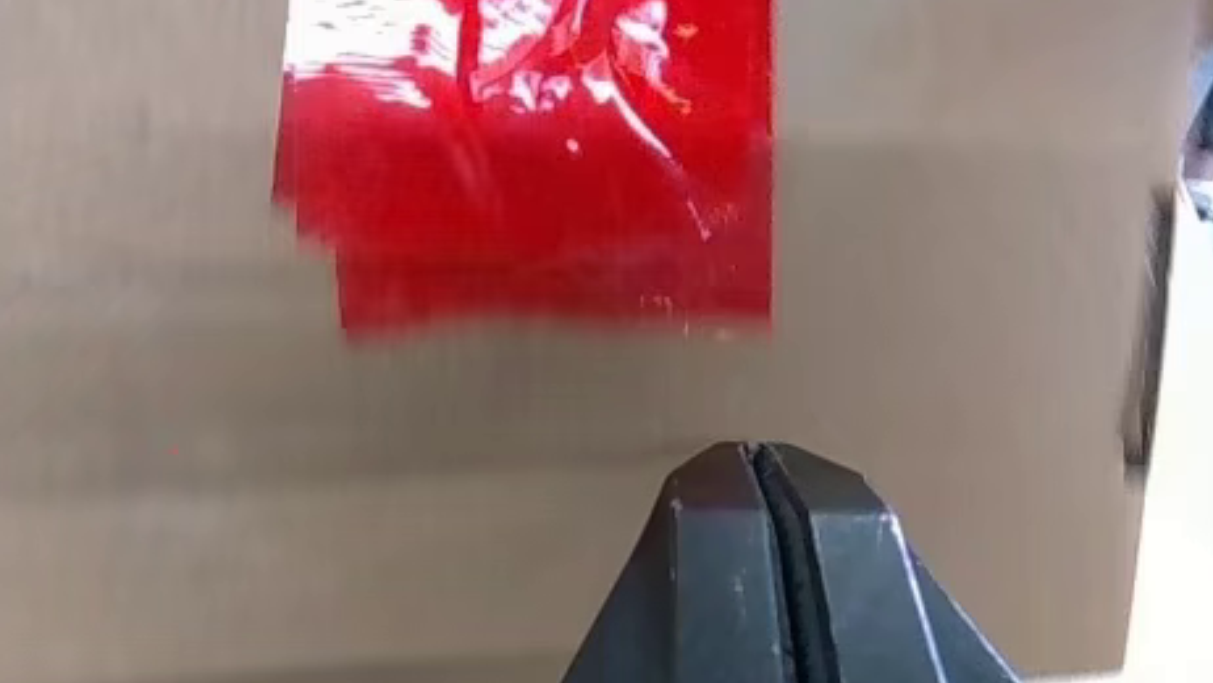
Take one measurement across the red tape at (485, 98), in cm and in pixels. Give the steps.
Real size ~ 4.6 cm
Opposite edges: (282, 98), (770, 98)
Size in pixels = 770 - 282 = 488 px
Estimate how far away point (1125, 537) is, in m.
0.124
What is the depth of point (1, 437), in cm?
9.8
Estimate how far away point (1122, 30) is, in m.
0.112
